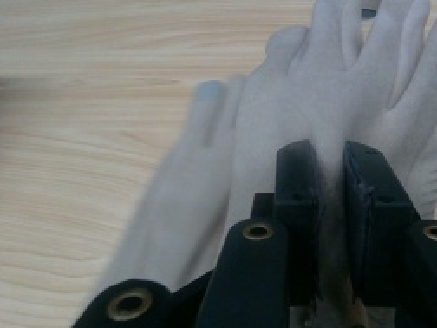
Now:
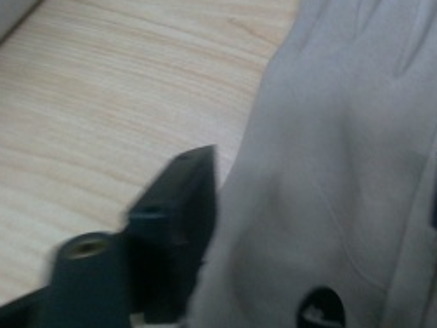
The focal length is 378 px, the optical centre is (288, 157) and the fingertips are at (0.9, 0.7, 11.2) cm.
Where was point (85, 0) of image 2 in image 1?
[18, 132]
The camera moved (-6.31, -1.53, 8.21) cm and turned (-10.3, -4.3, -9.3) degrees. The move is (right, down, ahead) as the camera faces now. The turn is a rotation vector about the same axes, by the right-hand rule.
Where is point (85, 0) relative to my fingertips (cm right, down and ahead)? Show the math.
Same point in image 1: (18, 132)
Lens distortion: small
Without the rotation = (18, 132) rotated by (10.3, 4.3, 9.3) degrees = (62, 24)
Parallax in y = 24 - 0 = 24 px
Pixels from centre = 24 - 157 = -133 px
Depth = (focal length * move down - pixels from centre * move ahead) / parallax = (378 * (-1.53) - (-133) * 8.21) / 24 = (-578.34 - (-1091.93)) / 24 = 513.59 / 24 = 21.4 cm
Right of the camera ~ -11.7 cm
Down from the camera ~ -8.9 cm
From the fingertips = (right, down, depth) - fingertips = (-11.7, -8.9, 21.4) - (0.9, 0.7, 11.2) = (-12.6, -9.6, 10.2) cm
Is that point where the fingertips would close? no
